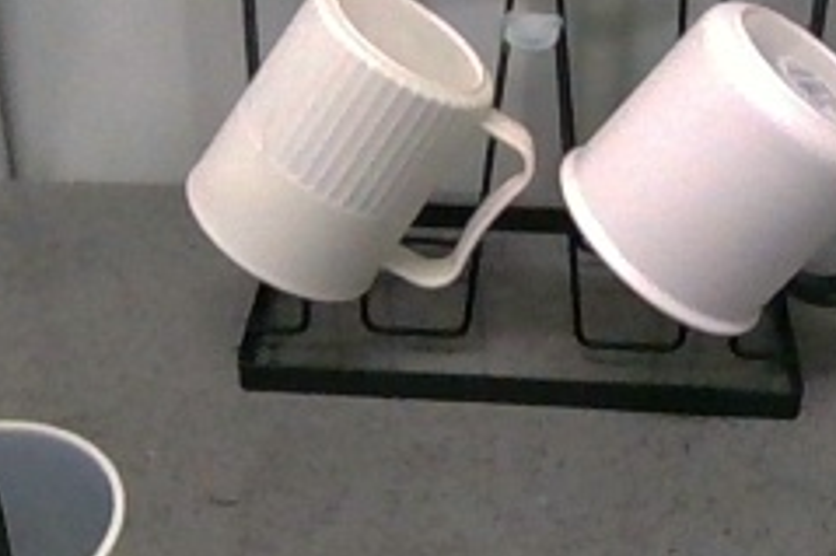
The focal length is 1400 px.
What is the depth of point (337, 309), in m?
0.608
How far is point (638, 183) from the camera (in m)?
0.487
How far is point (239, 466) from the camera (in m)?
0.526
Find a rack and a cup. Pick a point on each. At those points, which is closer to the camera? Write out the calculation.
Rack: pixel (480, 340), depth ≈ 59.2 cm
Cup: pixel (372, 96), depth ≈ 47.6 cm
Compare the depths: 47.6 < 59.2
Answer: cup
